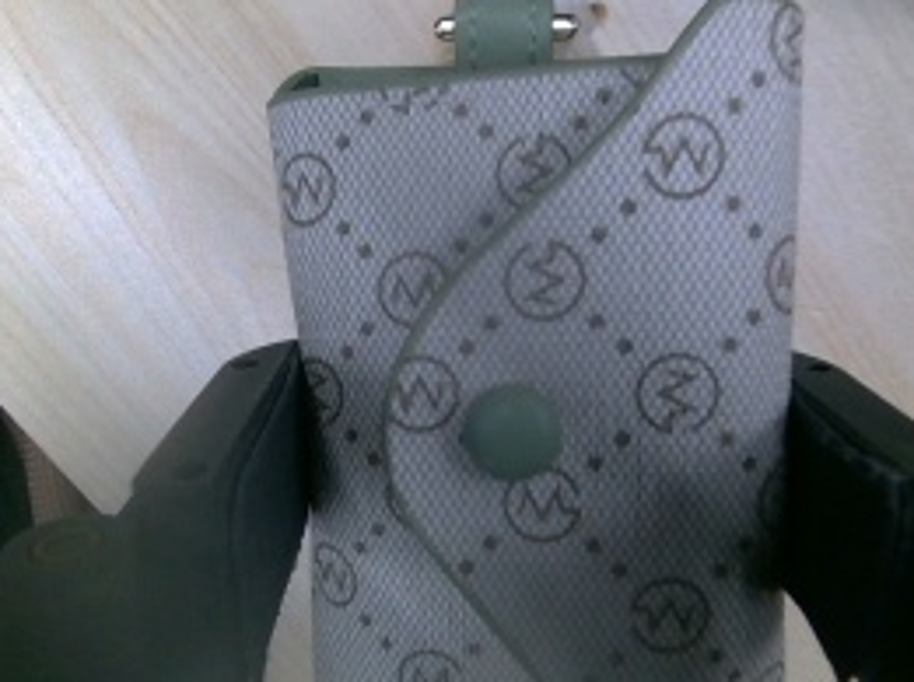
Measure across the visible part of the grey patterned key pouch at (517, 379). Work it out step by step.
Real size: about 5.1 cm
Edge pixels: (309, 379), (786, 379)
Size in the image = 786 - 309 = 477 px
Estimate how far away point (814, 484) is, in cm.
7.7
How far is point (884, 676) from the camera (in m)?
0.070
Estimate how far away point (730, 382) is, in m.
0.075
